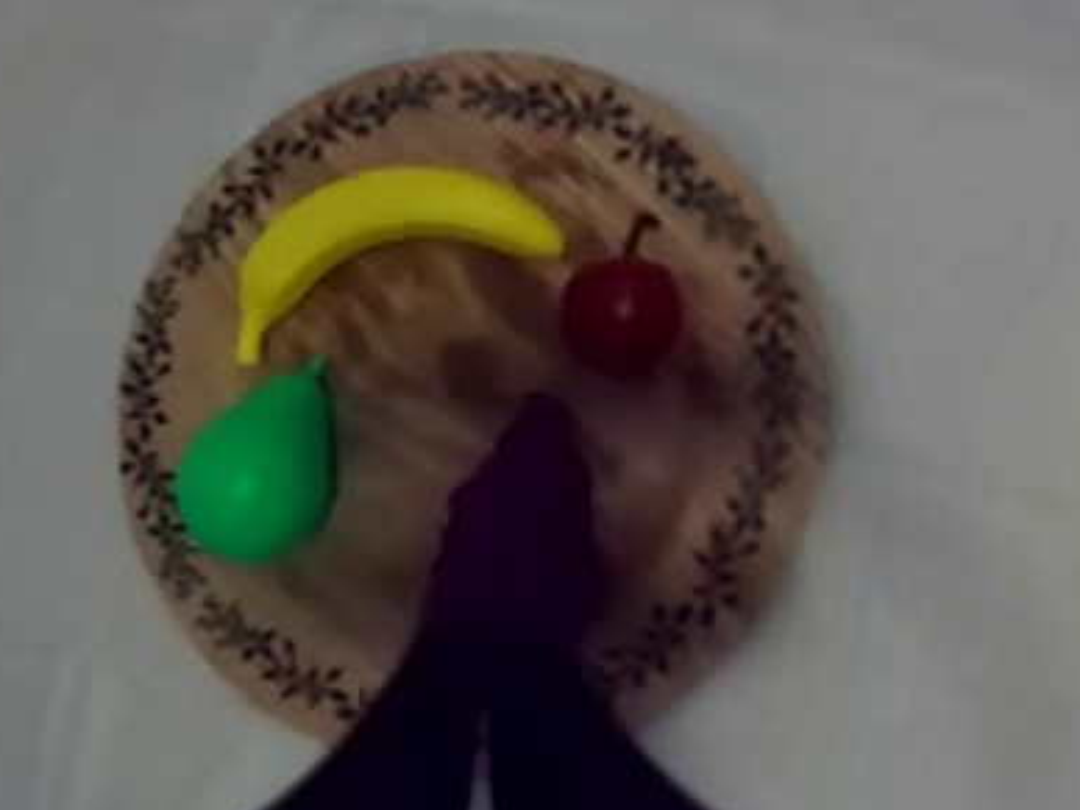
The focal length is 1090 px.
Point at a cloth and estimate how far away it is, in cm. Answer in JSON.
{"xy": [1028, 62], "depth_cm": 43.2}
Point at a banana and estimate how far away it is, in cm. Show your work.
Pixel: (391, 204)
Endpoints: (241, 291), (519, 192)
Span in the image = √((519 - 241)² + (291 - 192)²) = 295 px
Physical span ≈ 12.4 cm
Depth = focal length · physical span / span in the image = 1090 · 12.4 / 295 = 45.8 cm
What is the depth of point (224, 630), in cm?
44.1
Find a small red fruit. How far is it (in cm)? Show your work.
Pixel: (619, 307)
Endpoints: (574, 355), (667, 271)
Span in the image = √((667 - 574)² + (355 - 271)²) = 125 px
Physical span ≈ 4.8 cm
Depth = focal length · physical span / span in the image = 1090 · 4.8 / 125 = 41.9 cm
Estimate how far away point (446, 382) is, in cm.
44.8
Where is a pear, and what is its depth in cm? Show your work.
Pixel: (254, 480)
Endpoints: (184, 525), (332, 431)
Span in the image = √((332 - 184)² + (525 - 431)²) = 175 px
Physical span ≈ 7.1 cm
Depth = focal length · physical span / span in the image = 1090 · 7.1 / 175 = 44.2 cm
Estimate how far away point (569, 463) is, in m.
0.406
